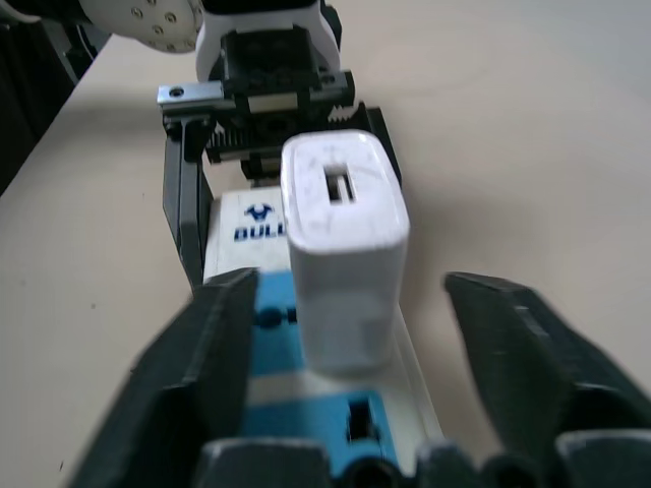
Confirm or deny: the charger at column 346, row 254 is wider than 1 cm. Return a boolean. True
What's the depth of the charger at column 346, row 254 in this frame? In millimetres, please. Looks like 79 mm.
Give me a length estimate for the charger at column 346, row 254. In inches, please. Roughly 2.5 in at its longest.
